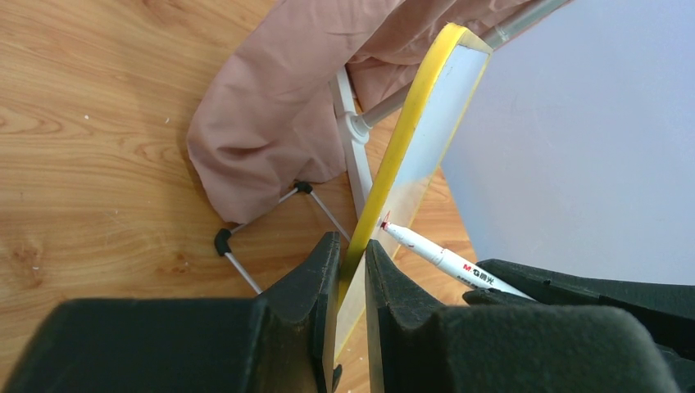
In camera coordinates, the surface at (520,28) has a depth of 42 centimetres.
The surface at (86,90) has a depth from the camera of 27 centimetres.
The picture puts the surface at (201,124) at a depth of 28 centimetres.
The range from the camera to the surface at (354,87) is 65 centimetres.
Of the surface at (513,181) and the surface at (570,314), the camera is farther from the surface at (513,181).
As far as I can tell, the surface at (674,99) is 68 centimetres from the camera.
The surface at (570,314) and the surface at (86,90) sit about 34 centimetres from each other.
